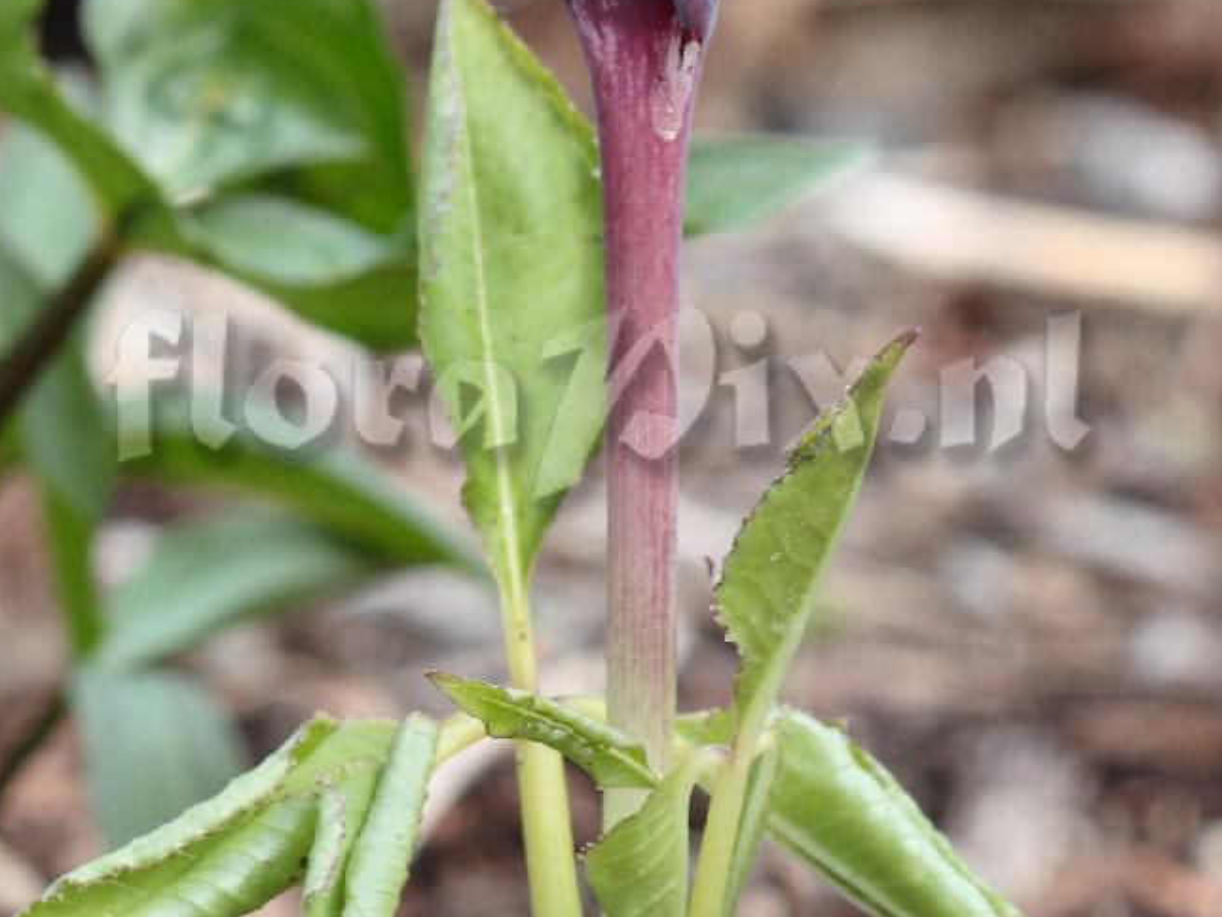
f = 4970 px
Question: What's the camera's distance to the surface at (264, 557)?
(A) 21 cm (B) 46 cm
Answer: B

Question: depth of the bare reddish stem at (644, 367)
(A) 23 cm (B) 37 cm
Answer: B

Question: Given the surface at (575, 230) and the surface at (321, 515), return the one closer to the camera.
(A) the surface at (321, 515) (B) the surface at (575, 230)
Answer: B

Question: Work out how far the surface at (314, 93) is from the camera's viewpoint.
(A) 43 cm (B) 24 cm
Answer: A

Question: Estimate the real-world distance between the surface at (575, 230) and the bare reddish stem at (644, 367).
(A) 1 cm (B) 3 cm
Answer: A

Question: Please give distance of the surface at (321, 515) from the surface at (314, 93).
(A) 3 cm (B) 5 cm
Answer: B

